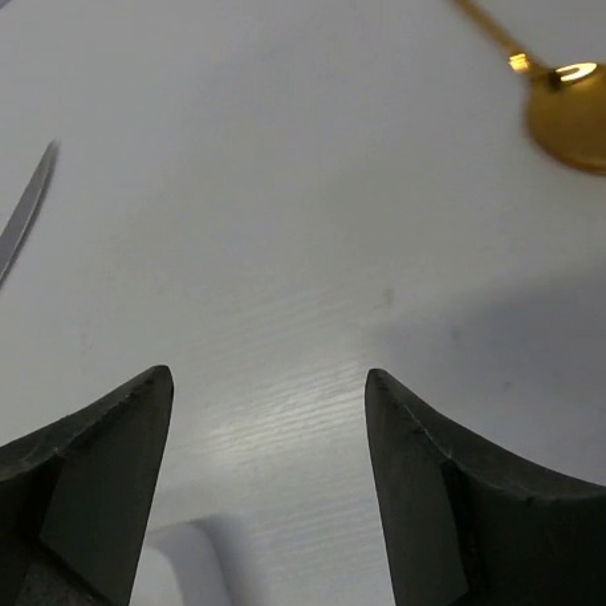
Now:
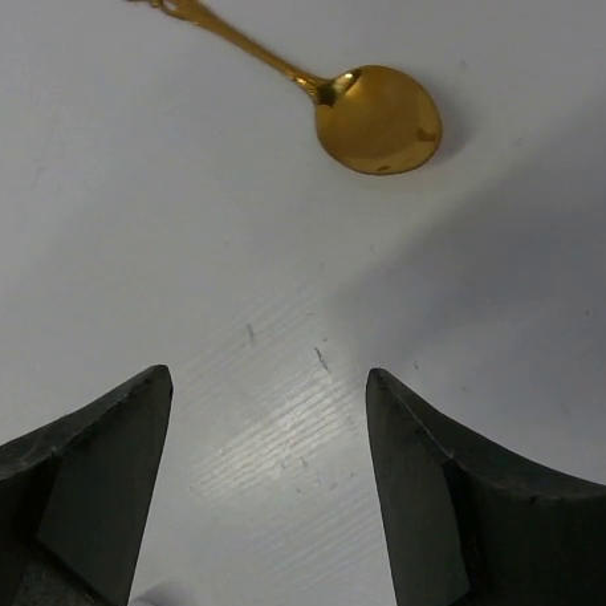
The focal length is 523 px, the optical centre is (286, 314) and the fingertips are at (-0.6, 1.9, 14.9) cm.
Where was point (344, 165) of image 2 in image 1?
[549, 153]
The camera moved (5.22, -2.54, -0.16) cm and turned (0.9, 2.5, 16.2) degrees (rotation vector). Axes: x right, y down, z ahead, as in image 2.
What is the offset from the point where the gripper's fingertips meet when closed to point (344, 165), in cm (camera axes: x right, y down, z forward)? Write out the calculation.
Match in image 1: (549, 153)
Lens distortion: small
Without the rotation = (549, 153) rotated by (-0.9, -2.5, -16.2) degrees = (468, 103)
Shift in x = 468 - 344 = 124 px
Pixels from centre = 468 - 286 = 182 px
Depth = (focal length × move right - pixels from centre × move ahead) / shift = (523 × 5.22 - 182 × (-0.16)) / 124 = (2730.06 - (-29.12)) / 124 = 2759.18 / 124 = 22.3 cm
Right of the camera = (x - centre x) × depth / focal length = (344 - 286) × 22.3 / 523 = 2.5 cm
Down from the camera = (y - centre y) × depth / focal length = (165 - 314) × 22.3 / 523 = -6.4 cm
From the fingertips = (right, down, depth) - fingertips = (2.5, -6.4, 22.3) - (-0.6, 1.9, 14.9) = (3.1, -8.3, 7.4) cm
Would closing now pinch that exact spot? no
